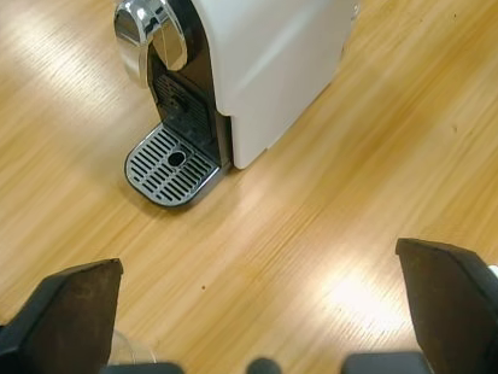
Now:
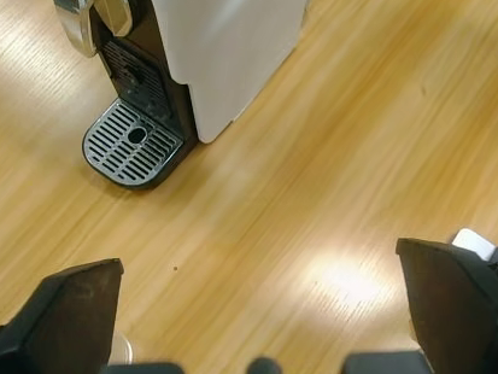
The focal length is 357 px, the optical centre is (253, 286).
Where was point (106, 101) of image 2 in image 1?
[150, 125]
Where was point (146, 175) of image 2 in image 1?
[182, 197]
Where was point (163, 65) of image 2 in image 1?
[210, 97]
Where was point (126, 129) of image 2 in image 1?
[166, 152]
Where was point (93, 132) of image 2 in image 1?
[135, 153]
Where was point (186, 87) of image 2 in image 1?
[229, 118]
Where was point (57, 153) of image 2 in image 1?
[99, 171]
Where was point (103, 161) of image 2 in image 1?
[143, 181]
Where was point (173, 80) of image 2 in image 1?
[217, 111]
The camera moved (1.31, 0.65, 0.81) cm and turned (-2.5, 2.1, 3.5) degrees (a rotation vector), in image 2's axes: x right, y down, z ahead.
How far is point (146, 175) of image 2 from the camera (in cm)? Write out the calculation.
In image 1: (182, 197)
Lens distortion: small
With the camera's turn undone = (182, 197) rotated by (2.5, -2.1, -3.5) degrees = (161, 184)
Shift in x = 161 - 146 = 15 px
Pixels from centre = 161 - 253 = -92 px
Depth = (focal length * move right - pixels from centre * move ahead) / shift = (357 * 1.31 - (-92) * 0.81) / 15 = (467.67 - (-74.52)) / 15 = 542.19 / 15 = 36.1 cm
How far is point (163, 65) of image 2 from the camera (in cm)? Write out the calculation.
In image 1: (210, 97)
Lens distortion: small
With the camera's turn undone = (210, 97) rotated by (2.5, -2.1, -3.5) degrees = (183, 79)
Shift in x = 183 - 163 = 20 px
Pixels from centre = 183 - 253 = -70 px
Depth = (focal length * move right - pixels from centre * move ahead) / shift = (357 * 1.31 - (-70) * 0.81) / 20 = (467.67 - (-56.7)) / 20 = 524.37 / 20 = 26.2 cm
